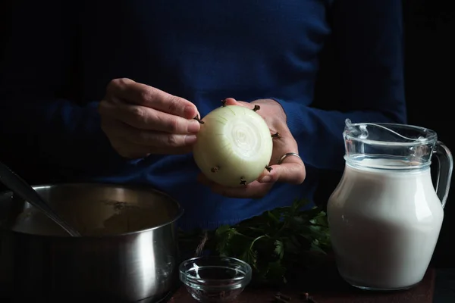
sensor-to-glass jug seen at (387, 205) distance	1039 mm.
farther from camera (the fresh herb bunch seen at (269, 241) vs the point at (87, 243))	The fresh herb bunch seen at (269, 241).
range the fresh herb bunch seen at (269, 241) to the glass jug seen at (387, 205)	155 mm.
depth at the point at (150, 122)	1065 mm.
